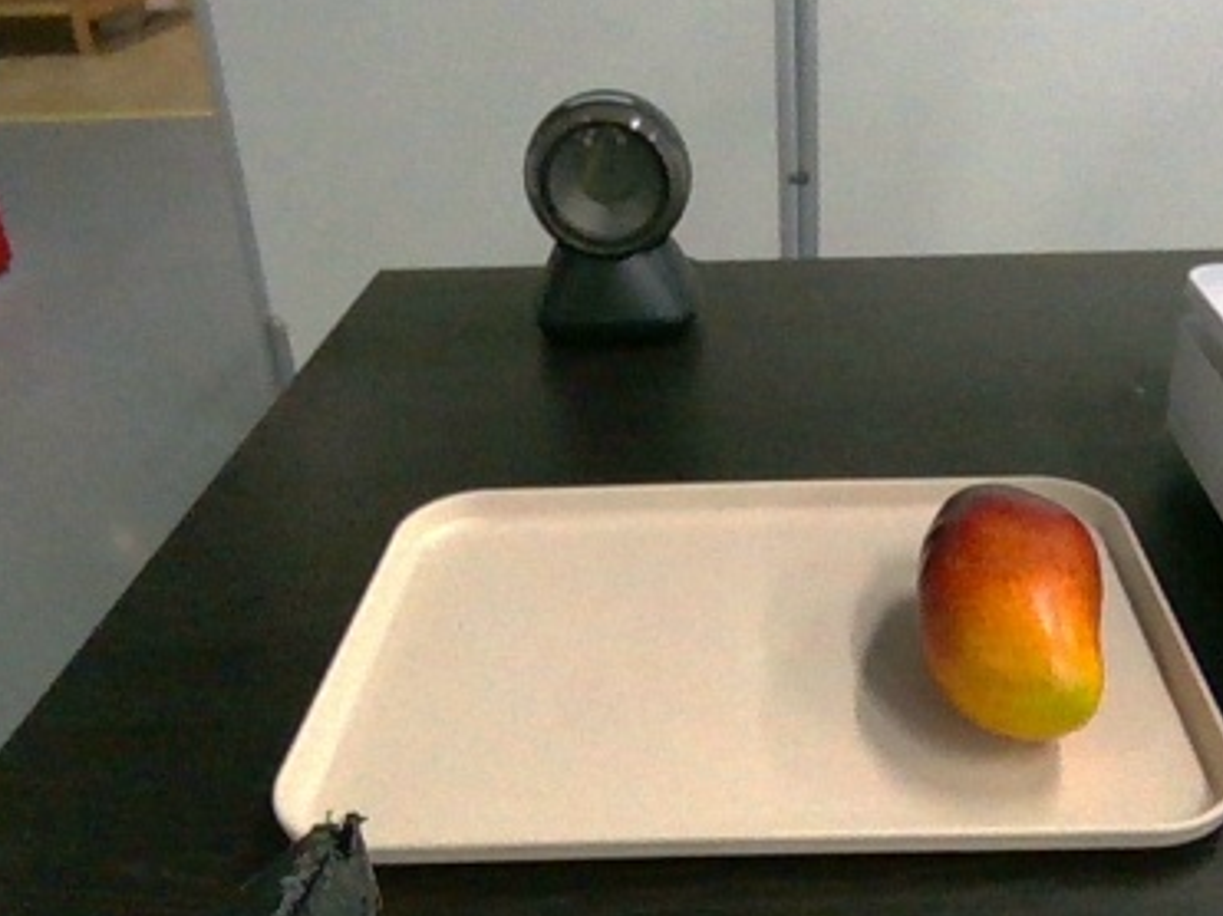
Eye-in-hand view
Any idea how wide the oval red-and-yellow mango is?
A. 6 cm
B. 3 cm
A
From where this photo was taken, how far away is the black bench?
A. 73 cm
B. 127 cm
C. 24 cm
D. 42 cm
A
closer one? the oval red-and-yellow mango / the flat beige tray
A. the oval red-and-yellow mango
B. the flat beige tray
A
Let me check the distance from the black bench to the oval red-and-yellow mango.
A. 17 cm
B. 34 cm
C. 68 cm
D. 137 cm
B
